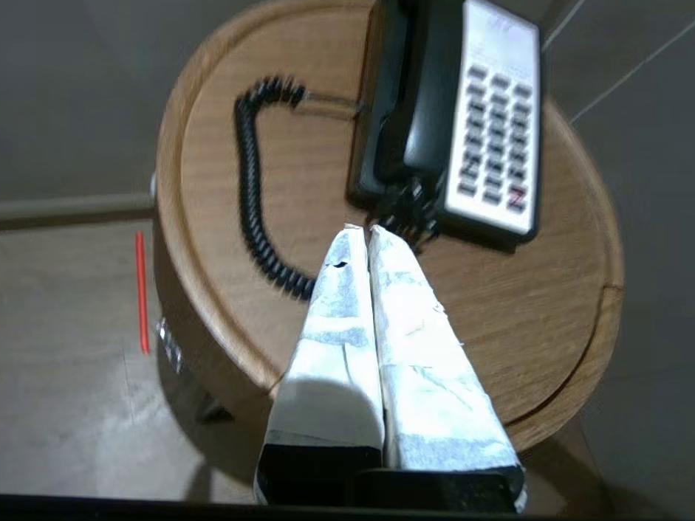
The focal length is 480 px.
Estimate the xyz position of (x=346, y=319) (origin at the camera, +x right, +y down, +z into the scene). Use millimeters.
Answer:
(-1, 12, 96)

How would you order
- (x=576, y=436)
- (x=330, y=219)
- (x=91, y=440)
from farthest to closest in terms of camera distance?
(x=576, y=436), (x=91, y=440), (x=330, y=219)

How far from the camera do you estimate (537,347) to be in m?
0.391

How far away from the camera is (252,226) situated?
0.331 meters

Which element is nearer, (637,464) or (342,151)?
(342,151)

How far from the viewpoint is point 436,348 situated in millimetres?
89

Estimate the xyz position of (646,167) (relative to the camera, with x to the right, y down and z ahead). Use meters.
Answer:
(0.527, -0.164, 0.878)

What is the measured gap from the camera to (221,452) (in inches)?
32.49

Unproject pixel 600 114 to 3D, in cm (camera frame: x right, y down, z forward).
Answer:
(48.5, -28.1, 95.4)

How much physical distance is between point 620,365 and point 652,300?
15.0 centimetres

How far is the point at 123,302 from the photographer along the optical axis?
0.885 m

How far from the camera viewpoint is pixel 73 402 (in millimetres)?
784

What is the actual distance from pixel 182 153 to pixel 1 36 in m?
0.332

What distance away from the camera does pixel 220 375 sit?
33.8 centimetres

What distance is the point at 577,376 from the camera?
38.7 cm

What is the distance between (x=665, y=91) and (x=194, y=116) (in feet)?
2.710

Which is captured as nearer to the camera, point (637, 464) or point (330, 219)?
point (330, 219)

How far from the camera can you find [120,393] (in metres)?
0.813

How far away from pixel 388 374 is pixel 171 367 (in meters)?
0.860

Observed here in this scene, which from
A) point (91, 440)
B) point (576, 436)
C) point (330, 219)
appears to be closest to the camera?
point (330, 219)

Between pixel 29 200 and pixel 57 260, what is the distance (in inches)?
5.41

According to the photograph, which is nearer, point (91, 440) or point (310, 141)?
point (310, 141)

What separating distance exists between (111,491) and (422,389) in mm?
849
